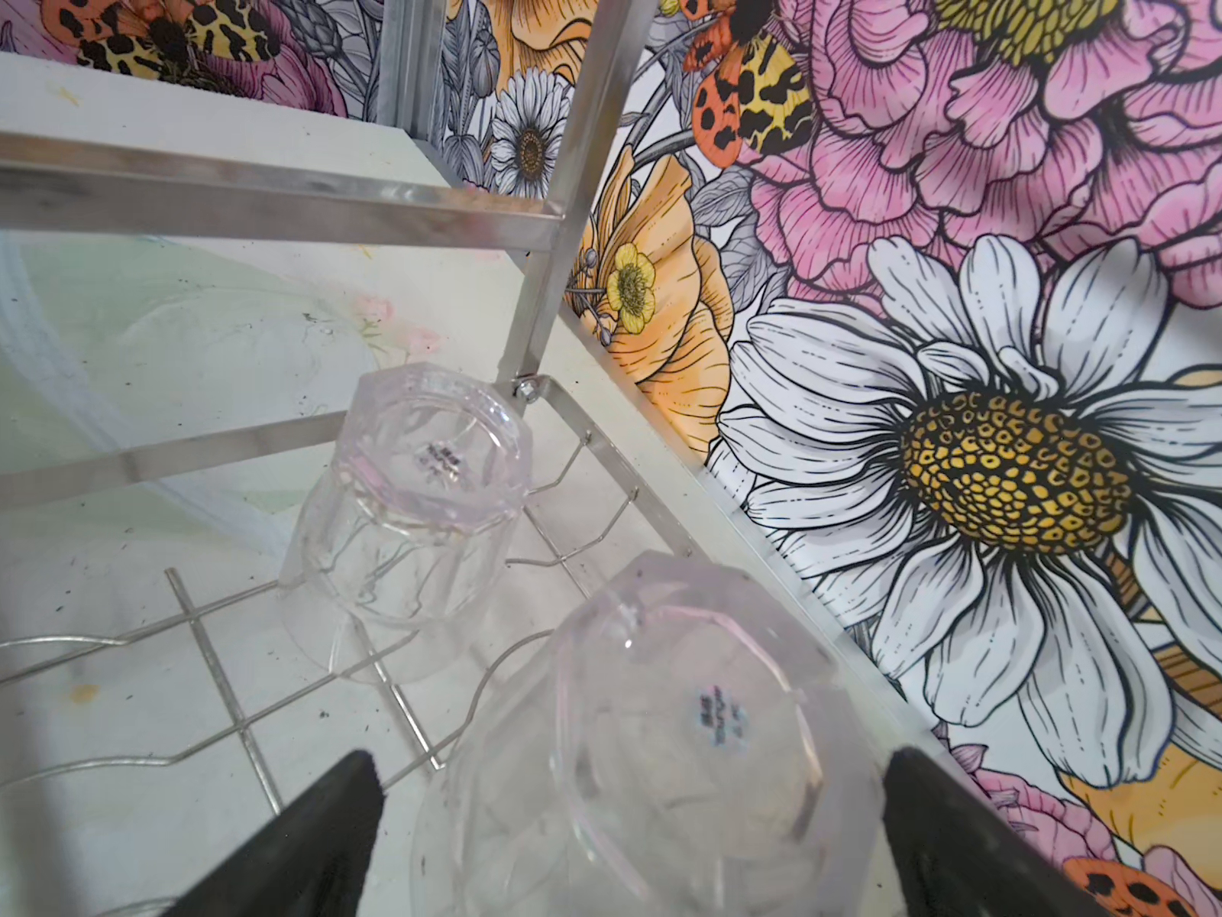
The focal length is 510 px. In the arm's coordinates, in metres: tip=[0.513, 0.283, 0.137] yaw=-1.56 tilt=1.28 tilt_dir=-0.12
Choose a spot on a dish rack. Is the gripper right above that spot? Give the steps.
Dish rack: at (414, 215)
Spot straight below the gripper: (626, 780)
Gap right in the picture ≈ -0.075 m
Gap up in the picture ≈ 0.121 m
Picture right, in the arm's axes = (cos(yaw), sin(yaw)) = (cos(-1.56), sin(-1.56)) = (0.011, -1.000)
Picture up, in the arm's axes = (-sin(yaw), cos(yaw)) = (1.000, 0.011)
Move = gap right × picture right + gap up × picture up = -0.075 × (0.011, -1.000) + 0.121 × (1.000, 0.011) = (0.120, 0.076) m
Goal = tip + move = (0.513, 0.283) + (0.120, 0.076) = (0.633, 0.359) m
Length of the move = √(0.120² + 0.076²) = 0.142 m
Lined up (within 0.02 m)? 0.142 ≥ 0.02, so no
